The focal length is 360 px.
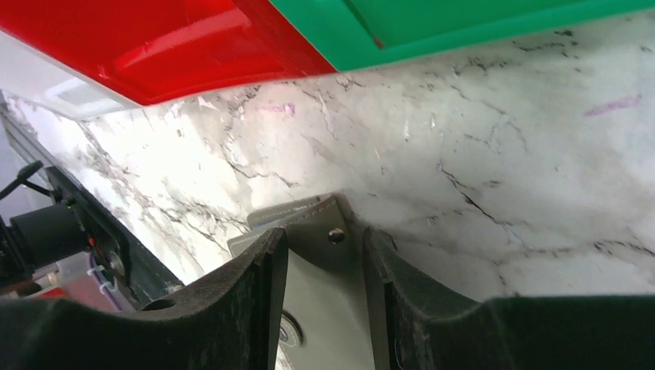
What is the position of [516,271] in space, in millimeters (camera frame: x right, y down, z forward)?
(62, 28, 115)

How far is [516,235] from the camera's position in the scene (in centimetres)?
11.1

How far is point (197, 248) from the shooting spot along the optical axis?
26.7cm

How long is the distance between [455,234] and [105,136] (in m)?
0.309

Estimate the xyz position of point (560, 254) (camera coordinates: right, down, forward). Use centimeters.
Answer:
(7.0, 2.1, 10.4)

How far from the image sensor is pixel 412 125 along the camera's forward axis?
0.401 ft

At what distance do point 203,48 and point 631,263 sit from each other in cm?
14.1

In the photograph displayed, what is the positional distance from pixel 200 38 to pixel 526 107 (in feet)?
0.323

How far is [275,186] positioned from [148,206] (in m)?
0.174

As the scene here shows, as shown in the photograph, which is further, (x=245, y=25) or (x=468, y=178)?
(x=468, y=178)

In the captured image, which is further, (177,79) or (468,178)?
(177,79)

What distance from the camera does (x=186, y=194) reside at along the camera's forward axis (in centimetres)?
25.0

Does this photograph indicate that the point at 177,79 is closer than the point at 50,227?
Yes

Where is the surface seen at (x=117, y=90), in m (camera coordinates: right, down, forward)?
(-0.097, -0.044, 0.167)

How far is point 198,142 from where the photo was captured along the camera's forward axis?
0.216m

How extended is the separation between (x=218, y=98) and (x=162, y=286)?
24.0 cm

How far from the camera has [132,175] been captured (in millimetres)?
302

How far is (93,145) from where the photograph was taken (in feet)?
1.120

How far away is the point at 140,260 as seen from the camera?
1.211ft

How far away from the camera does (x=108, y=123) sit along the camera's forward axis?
0.983 feet

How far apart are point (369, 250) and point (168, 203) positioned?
20.3 cm

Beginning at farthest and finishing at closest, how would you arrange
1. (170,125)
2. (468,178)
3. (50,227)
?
(50,227)
(170,125)
(468,178)

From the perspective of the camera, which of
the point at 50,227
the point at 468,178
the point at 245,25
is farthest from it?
the point at 50,227
